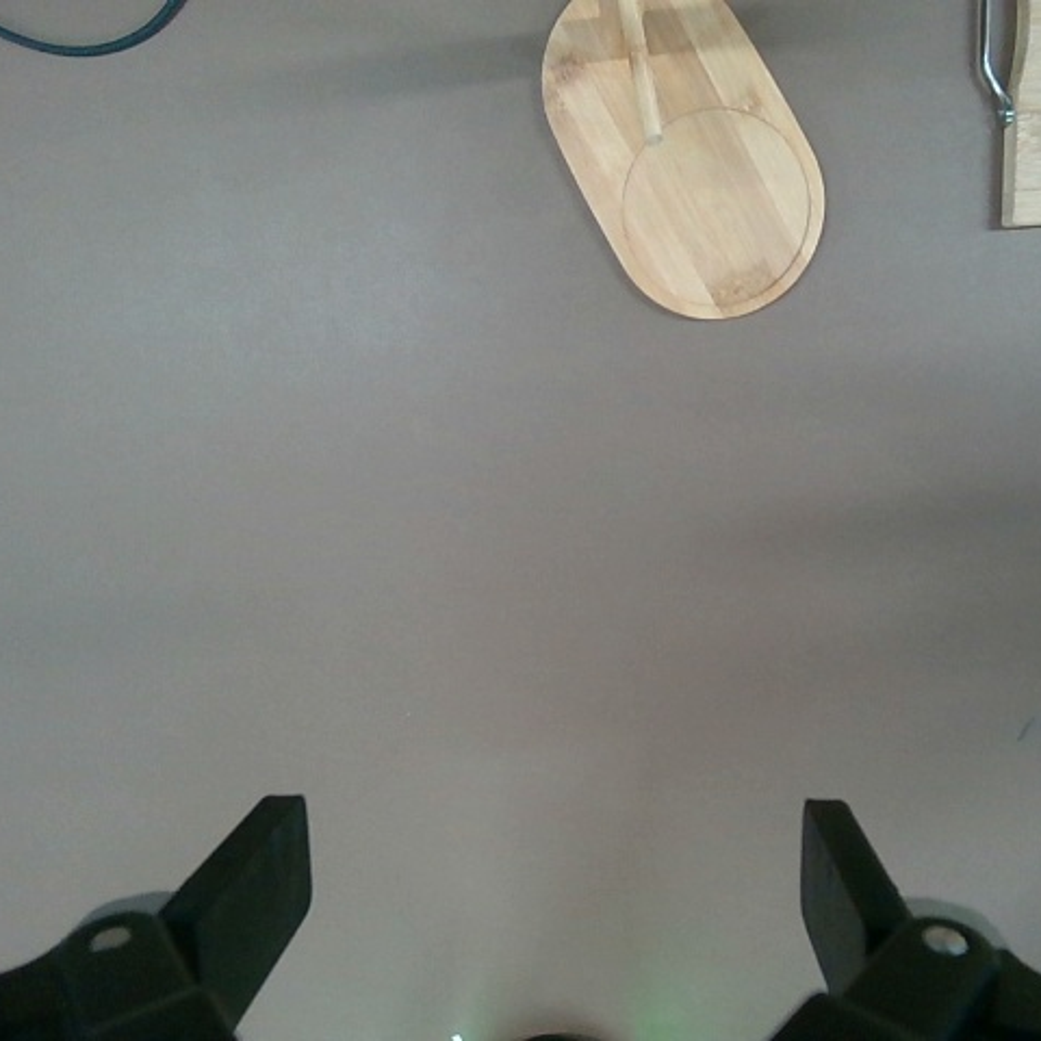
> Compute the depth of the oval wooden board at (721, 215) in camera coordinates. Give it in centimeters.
53.4 cm
